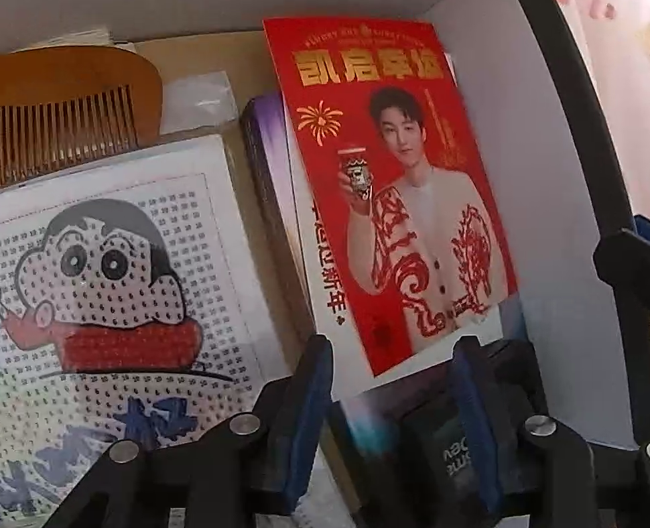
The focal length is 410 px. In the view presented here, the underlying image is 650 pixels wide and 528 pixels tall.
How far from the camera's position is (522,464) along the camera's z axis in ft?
0.21

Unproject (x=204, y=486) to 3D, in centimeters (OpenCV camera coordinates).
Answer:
(-2.3, 3.9, 6.3)

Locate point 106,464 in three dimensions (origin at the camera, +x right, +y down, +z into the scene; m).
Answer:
(-0.045, 0.039, 0.066)

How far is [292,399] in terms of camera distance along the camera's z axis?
0.298ft

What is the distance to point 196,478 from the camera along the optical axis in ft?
0.21

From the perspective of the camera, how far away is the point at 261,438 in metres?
0.08

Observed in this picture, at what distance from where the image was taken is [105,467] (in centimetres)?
6.5

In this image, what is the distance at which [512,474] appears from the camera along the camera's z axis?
2.46 inches

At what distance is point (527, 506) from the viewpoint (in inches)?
2.31

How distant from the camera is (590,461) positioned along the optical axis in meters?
0.06

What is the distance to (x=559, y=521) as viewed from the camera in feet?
0.15
